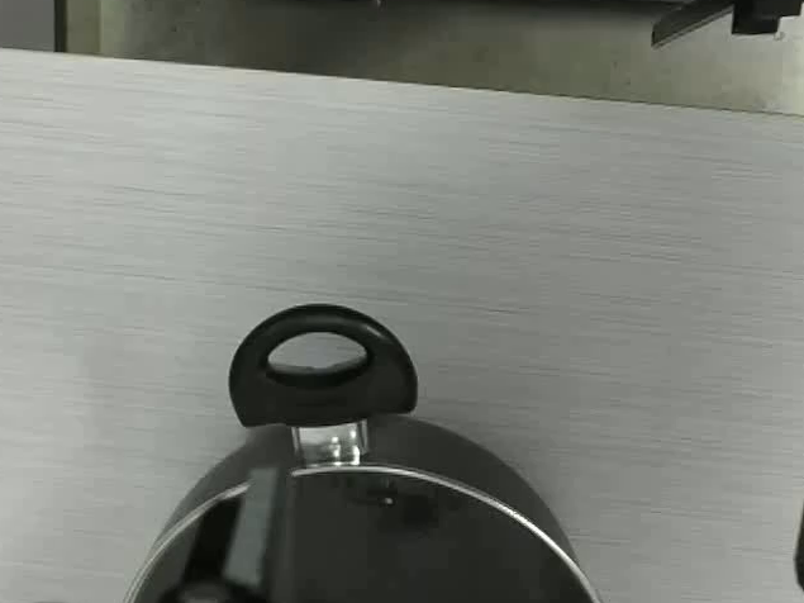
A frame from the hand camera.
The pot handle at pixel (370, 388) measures 5.5 centimetres across.
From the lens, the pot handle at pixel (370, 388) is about 40.3 centimetres away.
